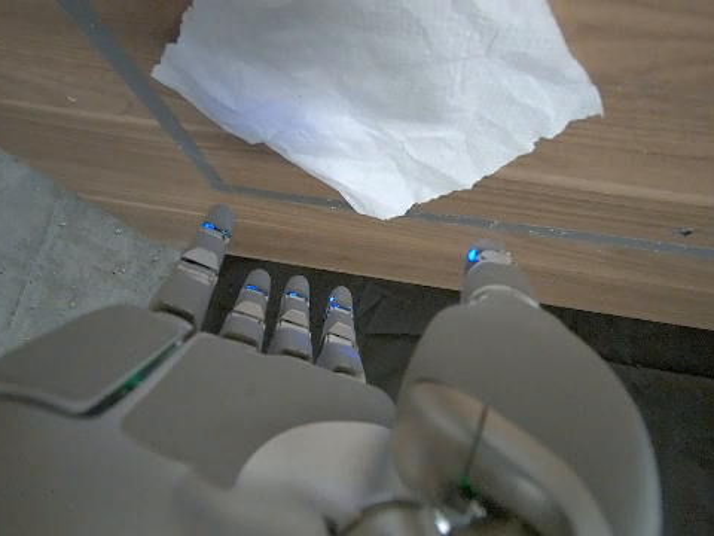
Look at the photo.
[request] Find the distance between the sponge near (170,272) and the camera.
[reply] not in the image
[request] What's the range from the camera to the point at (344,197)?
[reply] about 28.7cm
